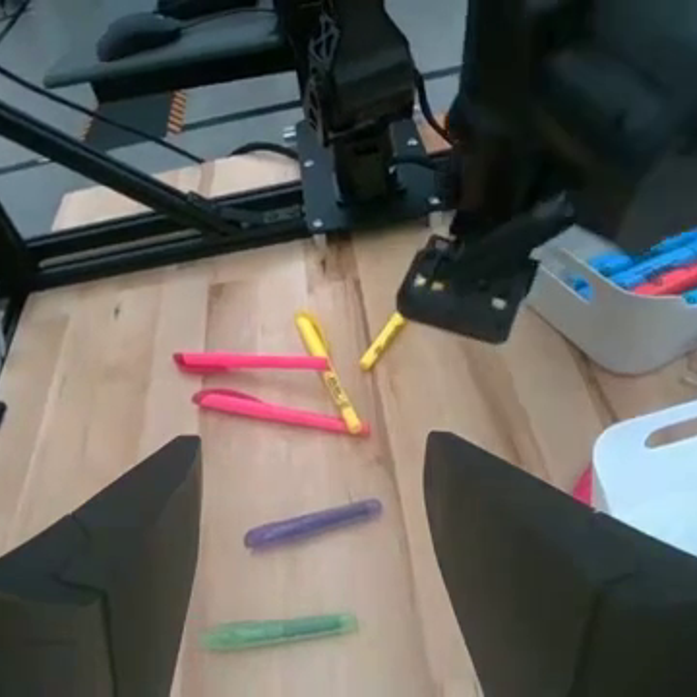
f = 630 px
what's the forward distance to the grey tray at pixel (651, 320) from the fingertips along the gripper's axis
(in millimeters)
286 millimeters or so.

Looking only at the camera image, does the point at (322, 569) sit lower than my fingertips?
Yes.

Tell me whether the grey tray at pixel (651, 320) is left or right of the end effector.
Right, no doubt.

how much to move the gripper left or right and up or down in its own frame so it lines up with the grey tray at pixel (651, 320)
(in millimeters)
Move 241 millimeters to the right and 65 millimeters down.

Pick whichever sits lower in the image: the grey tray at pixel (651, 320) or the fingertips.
The fingertips are lower in the image.

